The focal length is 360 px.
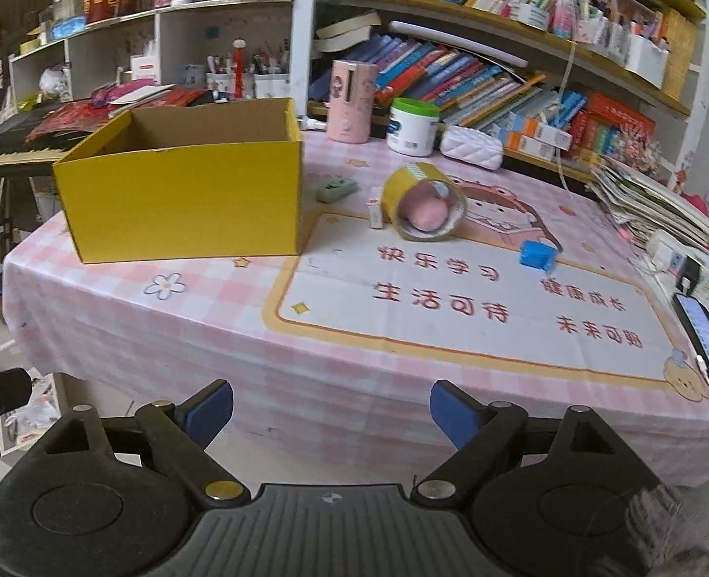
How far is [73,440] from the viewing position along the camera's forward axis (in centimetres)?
6.2

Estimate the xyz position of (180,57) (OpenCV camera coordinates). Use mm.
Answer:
(-477, -661, 780)

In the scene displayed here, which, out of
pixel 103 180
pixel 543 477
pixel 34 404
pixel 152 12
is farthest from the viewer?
pixel 34 404

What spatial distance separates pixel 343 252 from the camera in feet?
1.23

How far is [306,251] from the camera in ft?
1.21

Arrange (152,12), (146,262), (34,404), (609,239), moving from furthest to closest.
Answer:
1. (34,404)
2. (152,12)
3. (609,239)
4. (146,262)

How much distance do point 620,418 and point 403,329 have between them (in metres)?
0.23

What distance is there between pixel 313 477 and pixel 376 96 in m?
0.98

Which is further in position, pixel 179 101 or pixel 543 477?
pixel 179 101

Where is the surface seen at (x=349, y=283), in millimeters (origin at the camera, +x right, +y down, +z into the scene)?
(-5, -5, 339)

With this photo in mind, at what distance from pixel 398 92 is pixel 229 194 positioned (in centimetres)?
59.7

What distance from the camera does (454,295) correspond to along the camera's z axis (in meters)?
0.34

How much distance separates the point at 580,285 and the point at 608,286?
62 mm

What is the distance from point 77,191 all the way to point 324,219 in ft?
0.92

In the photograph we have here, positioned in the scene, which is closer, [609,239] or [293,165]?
[293,165]

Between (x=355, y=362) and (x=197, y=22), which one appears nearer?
(x=355, y=362)

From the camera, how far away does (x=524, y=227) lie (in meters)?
0.49

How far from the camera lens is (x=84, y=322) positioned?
0.32m

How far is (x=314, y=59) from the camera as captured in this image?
2.294ft

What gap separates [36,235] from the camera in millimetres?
335

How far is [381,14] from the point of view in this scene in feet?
2.10

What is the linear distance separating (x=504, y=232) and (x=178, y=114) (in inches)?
18.84

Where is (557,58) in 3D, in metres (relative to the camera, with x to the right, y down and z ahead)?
(0.509, -0.564, 0.650)
